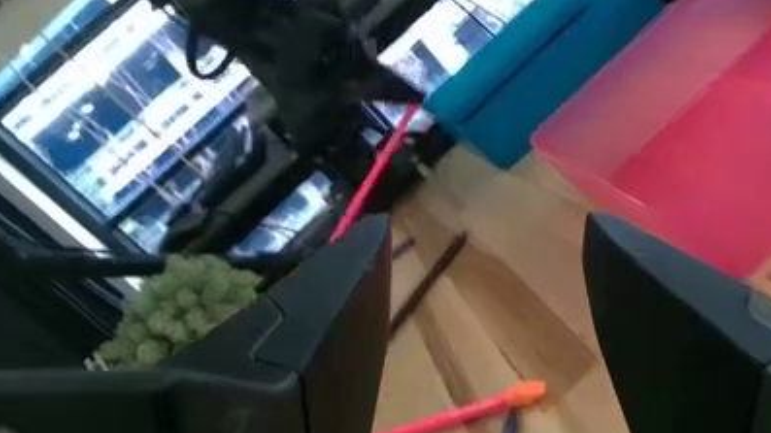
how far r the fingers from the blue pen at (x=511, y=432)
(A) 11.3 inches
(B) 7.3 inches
A
